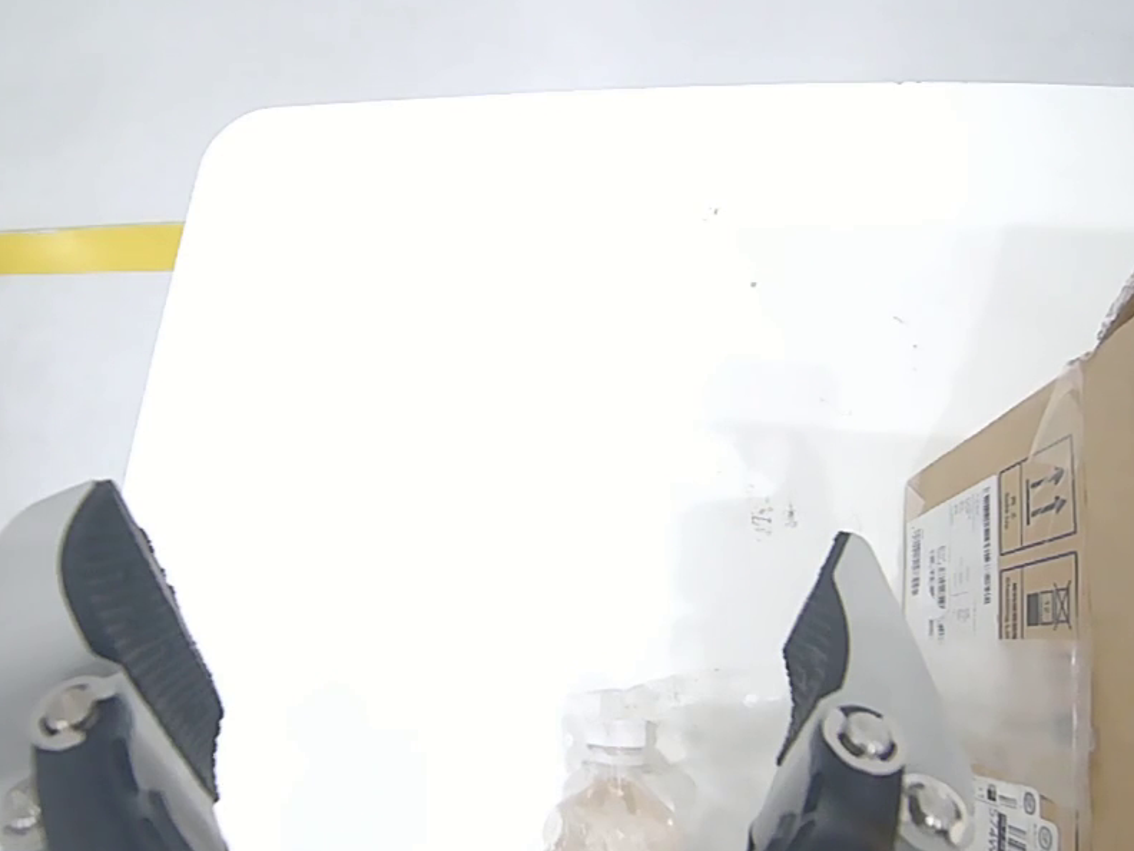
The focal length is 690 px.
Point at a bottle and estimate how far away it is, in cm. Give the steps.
Pixel: (614, 838)
Edge pixels: (549, 830), (680, 830)
Size in pixels = 680 - 549 = 131 px
Physical size ≈ 6.3 cm
Depth = focal length × physical size / size in pixels = 690 × 6.3 / 131 = 33.2 cm
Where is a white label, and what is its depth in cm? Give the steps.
Pixel: (951, 565)
Edge pixels: (950, 501), (951, 638)
Size in pixels = √((951 - 950)² + (638 - 501)²) = 137 px
Physical size ≈ 5.6 cm
Depth = focal length × physical size / size in pixels = 690 × 5.6 / 137 = 28.2 cm
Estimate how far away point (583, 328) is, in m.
0.42
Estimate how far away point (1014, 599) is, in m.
0.22
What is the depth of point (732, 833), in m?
0.34
